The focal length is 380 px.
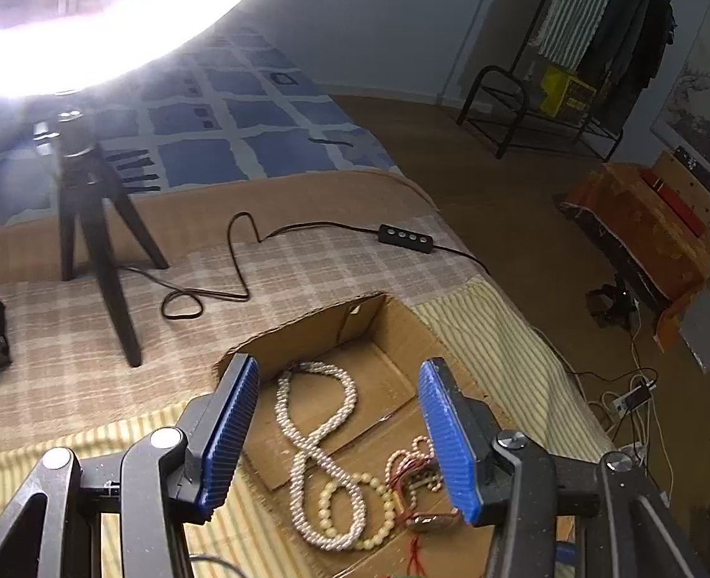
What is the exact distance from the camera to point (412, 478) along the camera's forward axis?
271mm

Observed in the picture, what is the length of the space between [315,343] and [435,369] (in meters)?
0.210

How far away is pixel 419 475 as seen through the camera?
0.276 meters

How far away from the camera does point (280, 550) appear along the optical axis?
22.0 centimetres

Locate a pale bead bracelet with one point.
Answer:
(372, 503)

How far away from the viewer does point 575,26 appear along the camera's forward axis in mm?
1338

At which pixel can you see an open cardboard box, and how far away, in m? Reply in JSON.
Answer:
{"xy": [309, 328], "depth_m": 0.292}

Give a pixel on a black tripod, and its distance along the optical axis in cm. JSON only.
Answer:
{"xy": [97, 222], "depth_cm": 21.9}

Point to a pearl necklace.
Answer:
[315, 443]

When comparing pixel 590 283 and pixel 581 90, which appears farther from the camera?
pixel 581 90

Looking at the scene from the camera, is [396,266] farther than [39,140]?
Yes

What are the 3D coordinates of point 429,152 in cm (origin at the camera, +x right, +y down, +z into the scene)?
(30.6, -54.9, 147.9)

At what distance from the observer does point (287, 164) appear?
54.5cm

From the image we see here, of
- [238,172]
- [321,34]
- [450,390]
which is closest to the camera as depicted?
[450,390]

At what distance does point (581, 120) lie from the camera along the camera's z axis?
1879 millimetres

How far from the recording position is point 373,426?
0.982 ft

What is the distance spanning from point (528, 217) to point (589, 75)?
1196mm

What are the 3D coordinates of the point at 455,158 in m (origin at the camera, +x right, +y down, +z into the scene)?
(0.429, -0.540, 1.516)

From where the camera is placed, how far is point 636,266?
4.213 feet

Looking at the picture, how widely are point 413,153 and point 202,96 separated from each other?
959mm

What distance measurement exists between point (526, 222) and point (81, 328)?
4.632 feet
